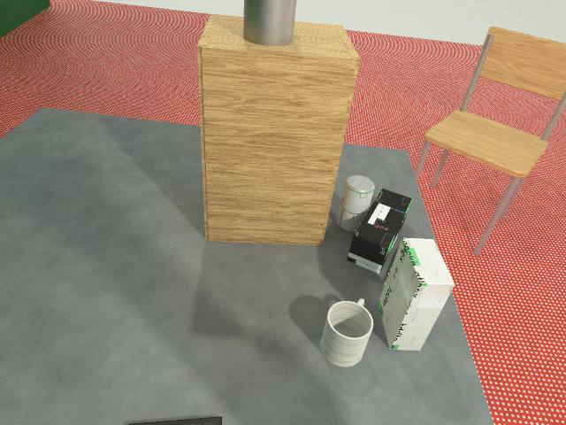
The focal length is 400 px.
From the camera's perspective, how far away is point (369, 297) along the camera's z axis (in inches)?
31.74

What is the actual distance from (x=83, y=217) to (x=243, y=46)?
1.789 ft

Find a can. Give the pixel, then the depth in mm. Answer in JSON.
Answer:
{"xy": [355, 202], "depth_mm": 900}

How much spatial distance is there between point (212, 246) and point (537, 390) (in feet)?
4.057

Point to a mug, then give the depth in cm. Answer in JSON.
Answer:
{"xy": [349, 326], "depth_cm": 72.5}

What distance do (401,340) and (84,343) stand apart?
538 millimetres

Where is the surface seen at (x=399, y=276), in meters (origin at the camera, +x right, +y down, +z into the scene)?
(0.198, 0.109, 0.688)

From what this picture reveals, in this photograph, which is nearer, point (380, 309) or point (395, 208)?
point (380, 309)

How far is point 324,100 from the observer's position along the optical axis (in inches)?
27.35

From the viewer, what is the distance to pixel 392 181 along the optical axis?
1.144 metres

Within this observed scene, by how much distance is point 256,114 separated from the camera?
2.320ft

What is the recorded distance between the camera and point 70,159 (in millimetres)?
1089

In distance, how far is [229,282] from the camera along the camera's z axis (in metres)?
0.805

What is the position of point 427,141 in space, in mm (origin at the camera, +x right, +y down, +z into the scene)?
(633, -312, 1766)

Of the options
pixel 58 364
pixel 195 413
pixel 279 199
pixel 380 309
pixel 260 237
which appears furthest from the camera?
pixel 260 237

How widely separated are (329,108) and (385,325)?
16.01 inches

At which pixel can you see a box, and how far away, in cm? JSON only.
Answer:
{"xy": [414, 293], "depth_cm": 62.2}

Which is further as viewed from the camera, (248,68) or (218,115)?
(218,115)

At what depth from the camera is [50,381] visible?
0.620m

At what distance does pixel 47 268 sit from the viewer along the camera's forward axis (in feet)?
2.593
